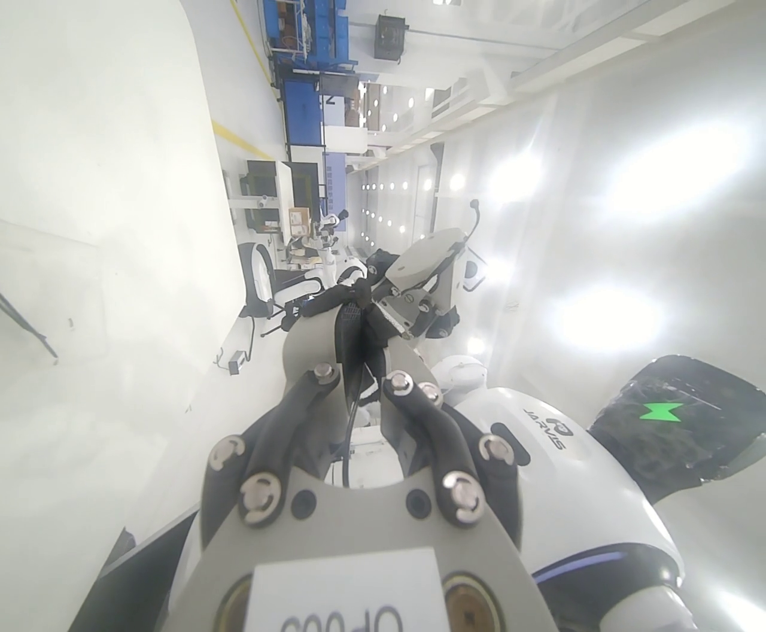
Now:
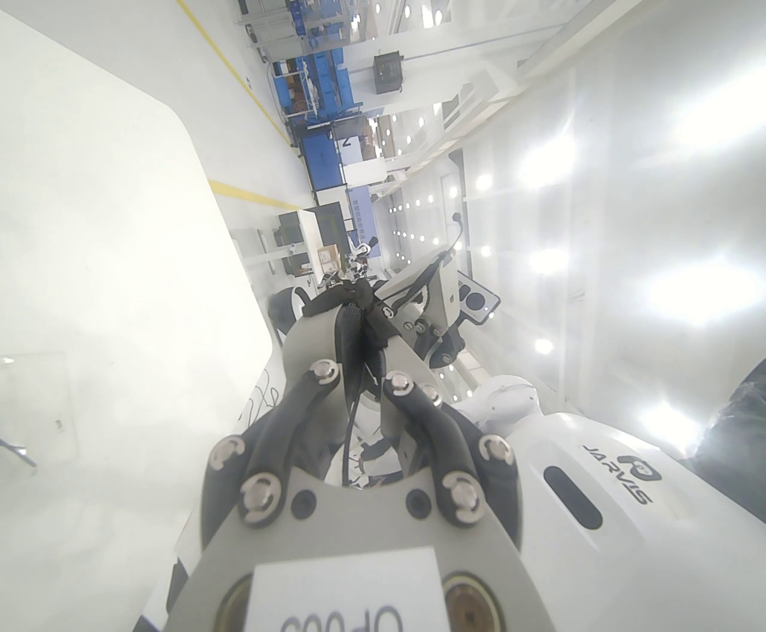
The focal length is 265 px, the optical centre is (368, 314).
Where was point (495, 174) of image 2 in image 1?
[468, 177]
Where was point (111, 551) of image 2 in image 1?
[109, 457]
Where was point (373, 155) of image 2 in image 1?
[356, 123]
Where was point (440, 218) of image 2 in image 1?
[410, 207]
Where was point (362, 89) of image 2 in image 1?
[359, 47]
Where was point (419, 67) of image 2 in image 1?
[421, 44]
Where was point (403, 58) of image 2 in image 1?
[408, 29]
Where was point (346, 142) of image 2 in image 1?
[330, 100]
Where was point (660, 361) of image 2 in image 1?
[562, 369]
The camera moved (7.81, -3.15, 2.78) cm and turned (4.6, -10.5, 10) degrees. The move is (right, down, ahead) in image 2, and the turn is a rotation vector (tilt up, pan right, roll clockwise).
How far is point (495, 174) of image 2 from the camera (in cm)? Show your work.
Same point in image 1: (468, 177)
Lens distortion: small
With the camera's turn undone = (468, 177) rotated by (-4.6, 10.5, -10) degrees = (497, 173)
Disparity in x = 497 - 495 = 2 px, too small to triangulate
Depth ~ 514.1 cm
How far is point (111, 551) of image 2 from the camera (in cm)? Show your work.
Same point in image 1: (109, 457)
Lens distortion: small
With the camera's turn undone = (109, 457) rotated by (-4.6, 10.5, -10) degrees = (207, 499)
Disparity in x = 207 - 111 = 96 px
Pixels from centre = 207 - 368 = -161 px
Depth = (focal length * move right - pixels from centre * move ahead) / disparity = (265 * 7.81 - (-161) * 2.78) / 96 = (2069.65 - (-447.58)) / 96 = 2517.23 / 96 = 26.2 cm
